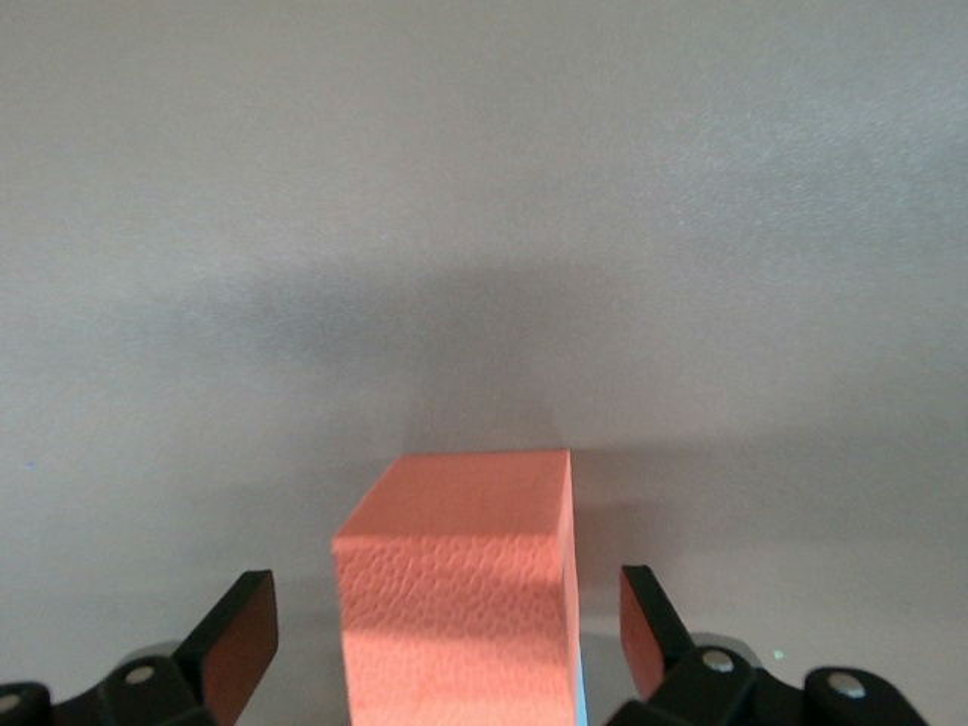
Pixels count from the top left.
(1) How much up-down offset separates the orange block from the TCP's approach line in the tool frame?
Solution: 0.019 m up.
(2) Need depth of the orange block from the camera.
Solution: 0.137 m.
